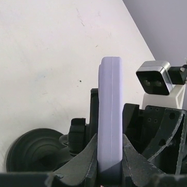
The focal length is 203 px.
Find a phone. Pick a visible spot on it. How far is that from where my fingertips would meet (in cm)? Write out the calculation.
Where the fingertips would meet: at (110, 137), depth ≈ 14.9 cm
Phone: at (111, 111), depth ≈ 10.7 cm
Ahead = object depth - fingertip depth = 10.7 - 14.9 = -4.2 cm
Right of the fingertips ≈ 0.1 cm
Down from the fingertips ≈ -1.9 cm
Straight-line distance = sqrt(ahead^2 + right^2 + down^2) = sqrt((-4.2)^2 + 0.1^2 + (-1.9)^2) = 4.6 cm
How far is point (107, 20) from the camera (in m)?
0.62
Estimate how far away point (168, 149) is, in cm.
23.2
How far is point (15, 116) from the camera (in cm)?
32.9
